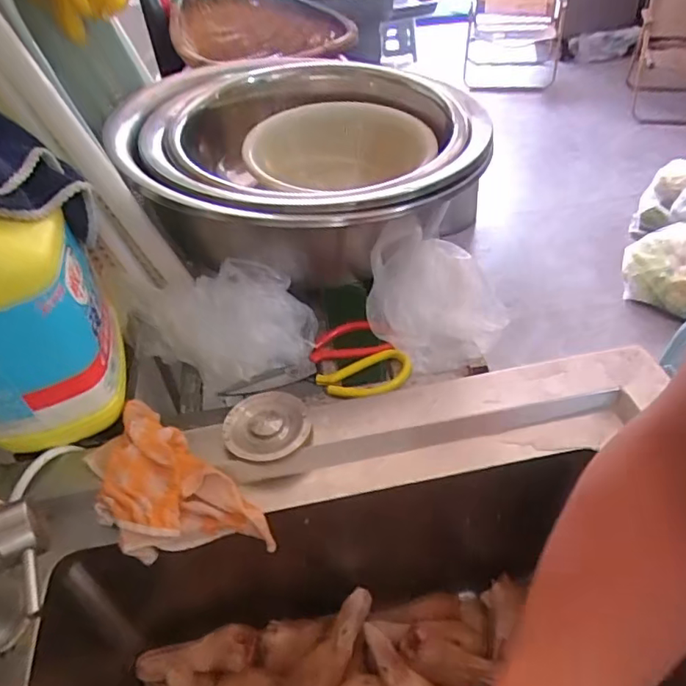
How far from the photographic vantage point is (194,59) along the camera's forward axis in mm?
1339

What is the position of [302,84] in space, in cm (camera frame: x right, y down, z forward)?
(-6.0, -39.0, 85.1)

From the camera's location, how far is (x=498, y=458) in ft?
1.735

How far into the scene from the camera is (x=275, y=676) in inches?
23.85

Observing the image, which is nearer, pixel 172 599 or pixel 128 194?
pixel 128 194

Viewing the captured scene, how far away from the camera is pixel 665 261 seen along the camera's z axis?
1883mm

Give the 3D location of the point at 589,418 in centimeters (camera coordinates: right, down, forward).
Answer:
(24.3, 7.4, 55.6)

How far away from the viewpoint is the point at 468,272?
0.695 m

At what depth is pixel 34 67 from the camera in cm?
47.8

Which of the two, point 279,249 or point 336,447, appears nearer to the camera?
point 336,447

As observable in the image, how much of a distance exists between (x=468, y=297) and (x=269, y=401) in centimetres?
27.3

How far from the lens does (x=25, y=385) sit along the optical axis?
1.553 ft

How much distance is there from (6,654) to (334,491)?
280 mm

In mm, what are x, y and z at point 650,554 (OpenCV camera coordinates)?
(168, 116, 308)

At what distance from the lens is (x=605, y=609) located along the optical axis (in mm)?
316

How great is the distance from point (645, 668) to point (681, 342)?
1.470 m

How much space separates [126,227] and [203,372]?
17.3 cm

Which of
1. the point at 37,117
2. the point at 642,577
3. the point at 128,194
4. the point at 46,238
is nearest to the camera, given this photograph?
the point at 642,577

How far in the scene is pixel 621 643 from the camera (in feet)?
1.026

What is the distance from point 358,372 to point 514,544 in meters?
0.289

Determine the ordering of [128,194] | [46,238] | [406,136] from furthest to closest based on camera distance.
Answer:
[406,136] > [128,194] > [46,238]

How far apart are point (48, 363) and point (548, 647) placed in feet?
1.403

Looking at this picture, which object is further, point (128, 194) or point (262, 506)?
point (128, 194)
